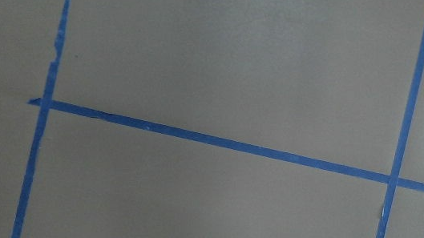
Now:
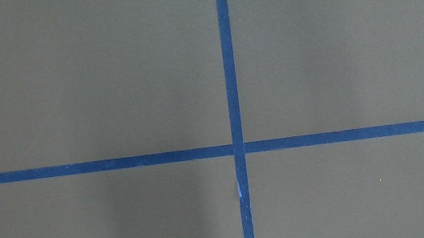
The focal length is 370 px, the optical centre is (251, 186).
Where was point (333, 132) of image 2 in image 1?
out of view
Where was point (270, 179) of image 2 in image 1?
[407, 211]
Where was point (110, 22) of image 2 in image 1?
[333, 52]
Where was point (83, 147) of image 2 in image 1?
[278, 137]
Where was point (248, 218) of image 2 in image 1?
[381, 234]
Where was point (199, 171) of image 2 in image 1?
[359, 187]
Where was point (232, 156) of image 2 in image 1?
[386, 184]
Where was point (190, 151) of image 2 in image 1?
[357, 169]
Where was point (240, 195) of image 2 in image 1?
[382, 215]
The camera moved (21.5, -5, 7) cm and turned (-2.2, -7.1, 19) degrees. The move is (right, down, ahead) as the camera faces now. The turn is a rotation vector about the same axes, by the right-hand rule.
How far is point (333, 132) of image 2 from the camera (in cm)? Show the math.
Same point in image 1: out of view, so can't triangulate
Depth ≈ 33.5 cm
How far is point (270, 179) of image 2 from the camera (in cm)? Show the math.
Same point in image 1: (407, 211)
Lens distortion: small
Without the rotation = (407, 211) rotated by (2.2, 7.1, -19) degrees = (461, 135)
Shift in x = 461 - 270 = 191 px
Pixels from centre = 461 - 251 = 210 px
Depth = (focal length × move right - pixels from centre × move ahead) / shift = (370 × 21.5 - 210 × 7) / 191 = (7955 - 1470) / 191 = 6485 / 191 = 34.0 cm
